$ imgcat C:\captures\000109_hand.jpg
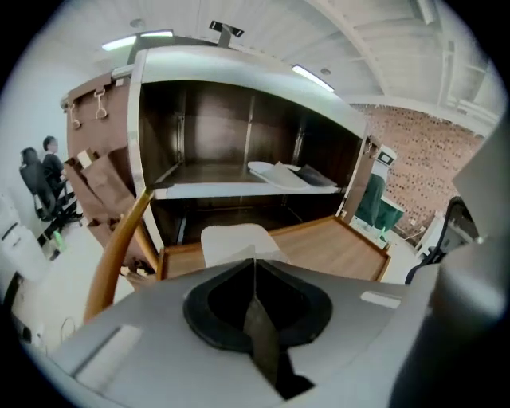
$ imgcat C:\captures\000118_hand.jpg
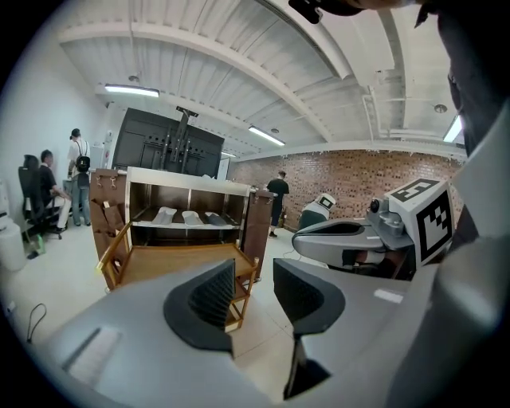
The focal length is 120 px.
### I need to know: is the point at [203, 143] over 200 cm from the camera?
nope

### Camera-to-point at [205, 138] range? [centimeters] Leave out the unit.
127.4

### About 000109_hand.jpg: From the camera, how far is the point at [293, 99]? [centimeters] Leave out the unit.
22.3

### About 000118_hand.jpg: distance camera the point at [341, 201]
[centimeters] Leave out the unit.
260.8

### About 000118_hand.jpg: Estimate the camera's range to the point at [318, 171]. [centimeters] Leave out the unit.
309.1

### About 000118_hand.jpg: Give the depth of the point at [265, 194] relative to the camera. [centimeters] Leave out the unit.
91.3

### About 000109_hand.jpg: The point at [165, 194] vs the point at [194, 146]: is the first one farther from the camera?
nope

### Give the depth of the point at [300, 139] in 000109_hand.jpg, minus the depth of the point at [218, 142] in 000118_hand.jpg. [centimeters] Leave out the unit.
-69.5

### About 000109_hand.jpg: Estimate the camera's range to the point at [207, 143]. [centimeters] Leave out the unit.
56.1

